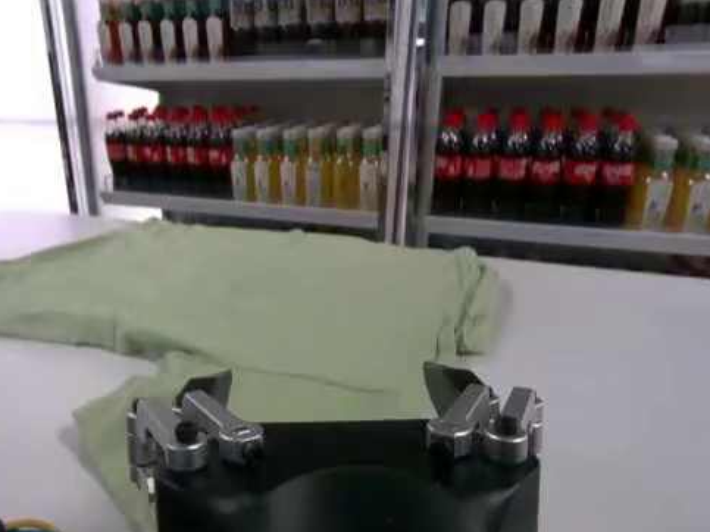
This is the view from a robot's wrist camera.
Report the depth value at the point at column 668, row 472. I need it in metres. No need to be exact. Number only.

0.28

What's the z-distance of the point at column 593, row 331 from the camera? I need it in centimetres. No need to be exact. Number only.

41

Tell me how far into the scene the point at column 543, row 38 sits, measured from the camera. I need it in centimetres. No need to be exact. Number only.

78

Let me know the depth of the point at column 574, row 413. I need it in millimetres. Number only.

315

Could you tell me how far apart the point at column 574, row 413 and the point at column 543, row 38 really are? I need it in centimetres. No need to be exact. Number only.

66

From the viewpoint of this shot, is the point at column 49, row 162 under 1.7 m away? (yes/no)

no

